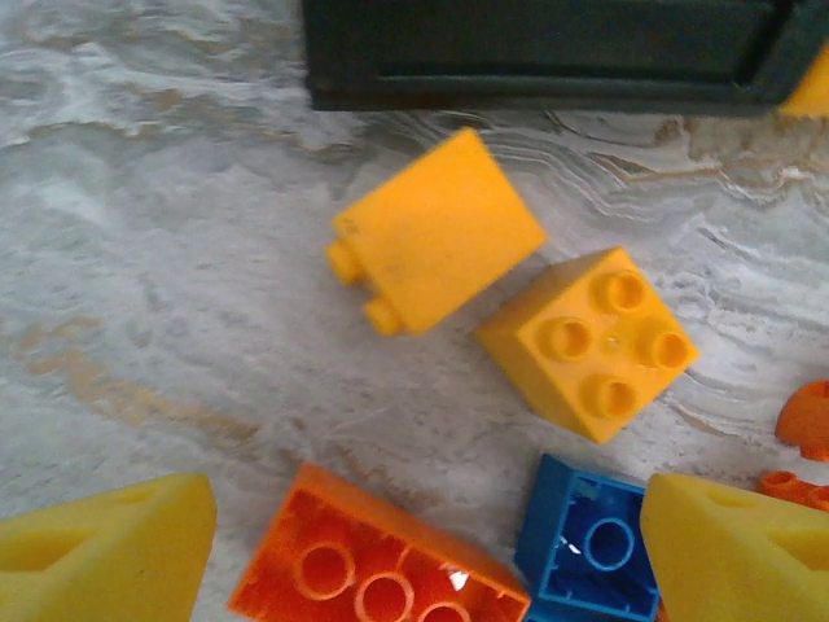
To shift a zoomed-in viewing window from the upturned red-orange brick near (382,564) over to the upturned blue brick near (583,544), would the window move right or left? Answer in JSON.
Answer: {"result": "right"}
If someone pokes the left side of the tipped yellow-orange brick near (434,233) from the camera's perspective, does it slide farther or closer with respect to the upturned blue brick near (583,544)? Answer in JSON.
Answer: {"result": "closer"}
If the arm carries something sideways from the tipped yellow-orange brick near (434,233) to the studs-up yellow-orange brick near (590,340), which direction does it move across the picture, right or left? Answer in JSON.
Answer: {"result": "right"}
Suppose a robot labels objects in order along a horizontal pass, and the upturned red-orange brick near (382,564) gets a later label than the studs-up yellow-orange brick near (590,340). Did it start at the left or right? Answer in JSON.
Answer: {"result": "right"}
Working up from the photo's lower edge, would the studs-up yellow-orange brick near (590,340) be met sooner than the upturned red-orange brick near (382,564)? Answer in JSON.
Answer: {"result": "no"}
